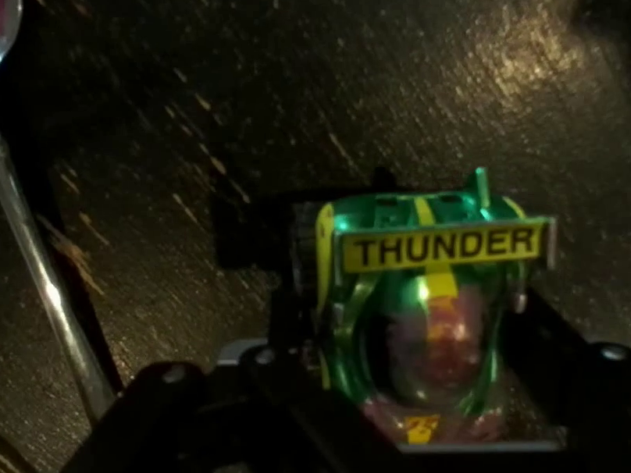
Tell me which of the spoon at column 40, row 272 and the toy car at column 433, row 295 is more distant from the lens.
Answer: spoon
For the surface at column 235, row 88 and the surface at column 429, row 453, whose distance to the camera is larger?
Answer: surface at column 235, row 88
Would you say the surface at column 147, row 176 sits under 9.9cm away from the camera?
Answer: No.
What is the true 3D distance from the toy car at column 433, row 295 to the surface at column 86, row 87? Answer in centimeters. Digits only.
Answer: 10.8
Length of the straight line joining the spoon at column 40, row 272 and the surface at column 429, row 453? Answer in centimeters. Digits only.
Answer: 11.9
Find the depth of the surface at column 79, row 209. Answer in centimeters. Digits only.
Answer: 16.4
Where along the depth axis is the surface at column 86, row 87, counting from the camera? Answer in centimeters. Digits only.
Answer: 15.6
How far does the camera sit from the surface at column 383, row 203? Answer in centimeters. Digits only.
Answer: 14.6
